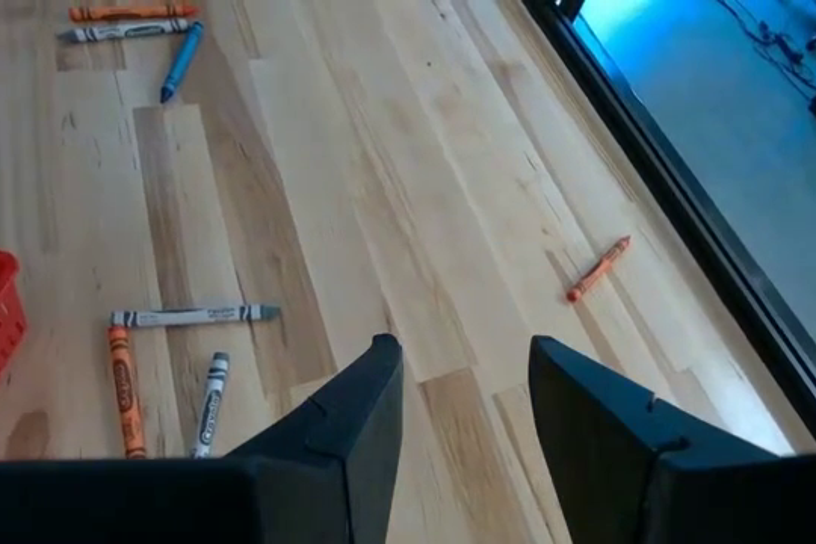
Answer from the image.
To bring the blue crayon seen at 182,62 within the gripper's grasp, should the gripper travel toward the camera image's left side?
A: yes
B: no
A
Which direction, right or left, do you sweep the reddish-orange crayon seen at 611,256 to get it closer to the gripper, as the camera sees it?
A: left
B: right
A
From the camera's perspective, should a hand pushing the reddish-orange crayon seen at 611,256 sideways away from the gripper start on its left or right side?
A: left
B: right
A
If the photo is rotated 90 degrees clockwise, which ends up farther left: the grey crayon seen at 256,312 or the blue crayon seen at 182,62?
A: the grey crayon
B: the blue crayon
A
Suppose someone nudged the blue crayon seen at 182,62 farther from the gripper. In the camera's view, would it shift right or left?
A: left
B: right
A
